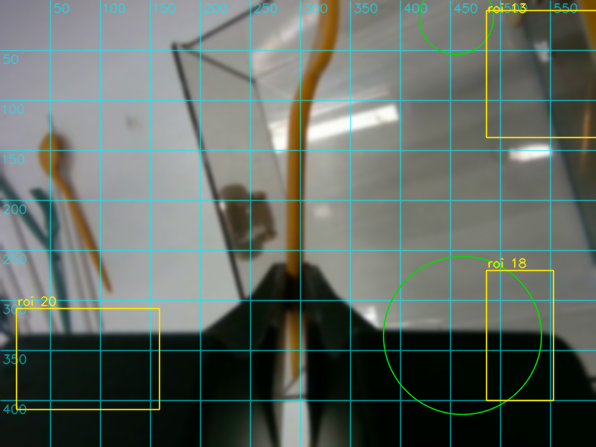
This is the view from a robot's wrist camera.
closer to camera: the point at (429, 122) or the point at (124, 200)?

point at (429, 122)

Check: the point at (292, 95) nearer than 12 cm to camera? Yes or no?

No.

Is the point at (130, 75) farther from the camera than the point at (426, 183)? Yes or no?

Yes.

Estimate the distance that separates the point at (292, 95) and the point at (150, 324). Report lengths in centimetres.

25.4

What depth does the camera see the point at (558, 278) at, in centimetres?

23.3

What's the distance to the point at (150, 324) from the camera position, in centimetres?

35.9

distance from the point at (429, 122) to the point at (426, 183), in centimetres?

4.2

